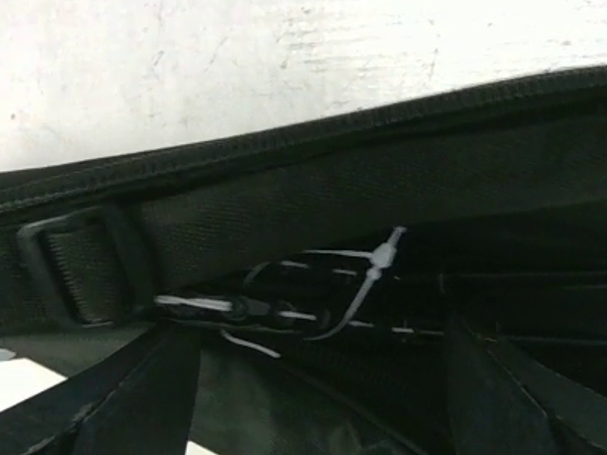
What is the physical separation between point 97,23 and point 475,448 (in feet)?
0.912

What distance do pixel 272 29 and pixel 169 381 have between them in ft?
0.612

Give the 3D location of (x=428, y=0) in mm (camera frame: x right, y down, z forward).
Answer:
(45, -80, 233)

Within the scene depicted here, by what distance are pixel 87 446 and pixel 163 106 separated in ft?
0.810

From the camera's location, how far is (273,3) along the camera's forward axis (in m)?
0.267

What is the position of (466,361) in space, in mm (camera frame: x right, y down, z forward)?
(31, 25, 122)

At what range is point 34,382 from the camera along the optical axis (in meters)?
0.421

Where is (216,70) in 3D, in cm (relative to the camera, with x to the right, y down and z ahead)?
(-3.7, -6.8, 29.0)

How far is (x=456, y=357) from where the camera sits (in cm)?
13.1

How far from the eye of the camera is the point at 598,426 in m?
0.079

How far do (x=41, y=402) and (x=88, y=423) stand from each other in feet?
0.041

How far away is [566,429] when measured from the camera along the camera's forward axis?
0.078 meters

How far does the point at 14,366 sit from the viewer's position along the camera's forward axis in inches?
16.82

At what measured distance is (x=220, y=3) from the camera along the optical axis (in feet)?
0.919

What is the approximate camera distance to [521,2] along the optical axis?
0.711ft

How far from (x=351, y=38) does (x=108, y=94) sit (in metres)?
0.136

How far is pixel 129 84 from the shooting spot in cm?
31.8

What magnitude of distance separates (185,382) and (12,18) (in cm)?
28.8
